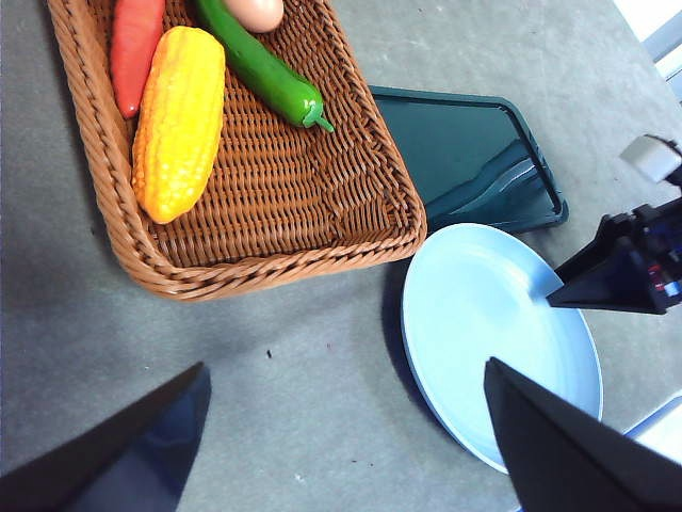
If the red-orange carrot were pushed toward the right edge of the photo, would it get horizontally farther from the green cucumber?
no

After exchanging the two side halves of this picture, would the right half contain the corn?
yes

Is the red-orange carrot lost if only the right half of the frame is kept?
yes

